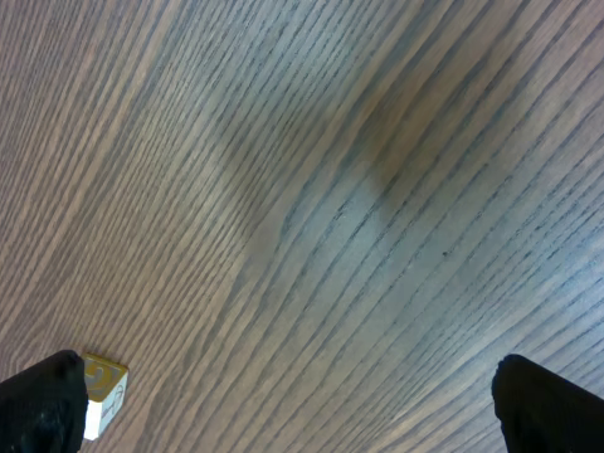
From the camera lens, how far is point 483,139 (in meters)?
0.173

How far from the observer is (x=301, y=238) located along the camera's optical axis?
0.202m

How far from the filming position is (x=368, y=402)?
23.0 centimetres

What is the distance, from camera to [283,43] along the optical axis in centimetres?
17.3

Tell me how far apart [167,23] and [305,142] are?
79 millimetres

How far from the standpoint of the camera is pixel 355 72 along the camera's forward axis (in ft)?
0.565

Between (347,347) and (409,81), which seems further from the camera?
(347,347)

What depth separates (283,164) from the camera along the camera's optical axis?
0.191 m

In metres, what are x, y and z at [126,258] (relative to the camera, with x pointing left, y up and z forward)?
(0.096, -0.018, 0.222)

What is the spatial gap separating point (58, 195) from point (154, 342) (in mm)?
98

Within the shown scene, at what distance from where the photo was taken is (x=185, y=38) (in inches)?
7.00

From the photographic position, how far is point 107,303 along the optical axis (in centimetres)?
23.5

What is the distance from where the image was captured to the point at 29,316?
0.248 meters

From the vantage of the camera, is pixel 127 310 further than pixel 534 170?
Yes

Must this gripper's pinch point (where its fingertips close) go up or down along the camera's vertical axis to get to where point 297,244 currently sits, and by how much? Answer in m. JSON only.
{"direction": "up", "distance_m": 0.025}

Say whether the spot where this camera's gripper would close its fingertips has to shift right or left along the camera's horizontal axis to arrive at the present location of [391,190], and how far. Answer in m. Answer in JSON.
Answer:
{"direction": "right", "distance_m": 0.042}

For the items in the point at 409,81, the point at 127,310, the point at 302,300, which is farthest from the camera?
the point at 127,310

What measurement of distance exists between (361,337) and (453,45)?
0.145 metres

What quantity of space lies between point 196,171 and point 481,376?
0.180 meters

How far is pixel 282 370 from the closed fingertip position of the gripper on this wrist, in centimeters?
14.6

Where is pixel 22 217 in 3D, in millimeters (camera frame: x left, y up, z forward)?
(155, 5, 224)

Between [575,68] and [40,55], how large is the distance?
23.4 cm

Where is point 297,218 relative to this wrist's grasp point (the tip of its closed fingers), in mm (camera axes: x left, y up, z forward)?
(1, 38, 104)

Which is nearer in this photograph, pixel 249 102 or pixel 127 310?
pixel 249 102

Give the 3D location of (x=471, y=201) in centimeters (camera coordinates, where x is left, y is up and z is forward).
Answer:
(-7.6, 1.1, 18.3)

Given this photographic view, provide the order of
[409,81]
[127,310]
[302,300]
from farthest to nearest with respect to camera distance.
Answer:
[127,310], [302,300], [409,81]

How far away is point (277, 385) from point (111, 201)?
137 millimetres
